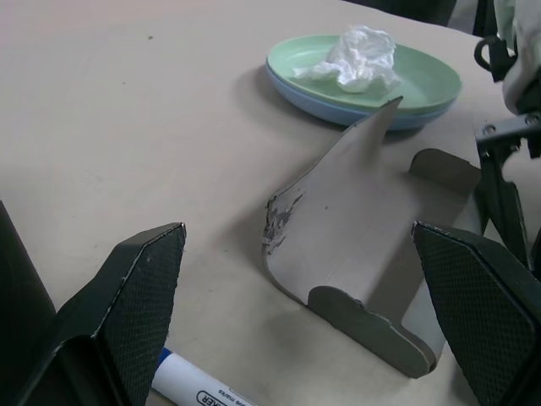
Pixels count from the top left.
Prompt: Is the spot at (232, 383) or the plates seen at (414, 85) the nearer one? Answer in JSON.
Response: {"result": "spot at (232, 383)"}

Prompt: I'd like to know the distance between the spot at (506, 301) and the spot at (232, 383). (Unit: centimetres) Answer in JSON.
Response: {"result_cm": 10.3}

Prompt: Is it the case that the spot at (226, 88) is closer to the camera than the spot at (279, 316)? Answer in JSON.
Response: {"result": false}

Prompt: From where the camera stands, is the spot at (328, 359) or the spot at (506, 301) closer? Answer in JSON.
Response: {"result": "spot at (506, 301)"}

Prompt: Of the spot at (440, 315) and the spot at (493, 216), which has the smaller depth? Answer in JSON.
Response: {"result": "spot at (440, 315)"}

